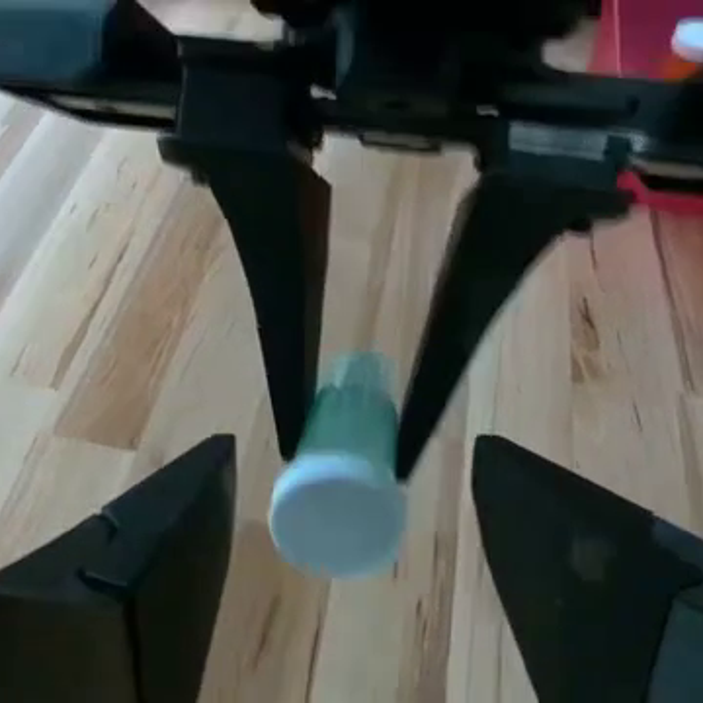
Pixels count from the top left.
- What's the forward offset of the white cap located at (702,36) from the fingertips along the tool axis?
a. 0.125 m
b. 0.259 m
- b.
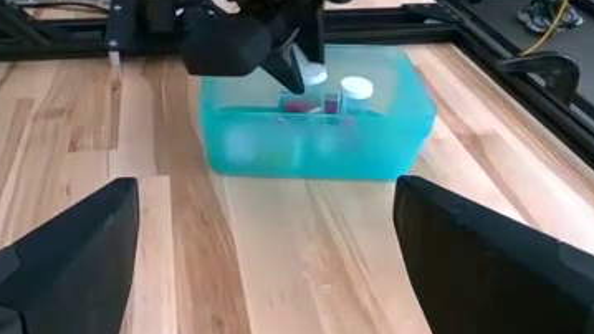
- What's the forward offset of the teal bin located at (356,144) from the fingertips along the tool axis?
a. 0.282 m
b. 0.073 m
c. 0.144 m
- a.
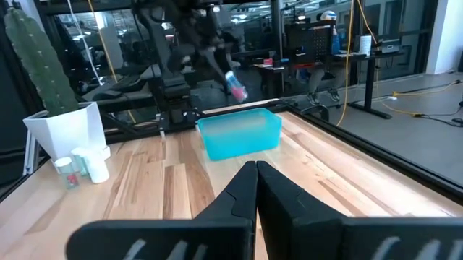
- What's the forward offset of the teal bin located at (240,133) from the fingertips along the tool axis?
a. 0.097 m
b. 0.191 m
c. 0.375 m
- c.
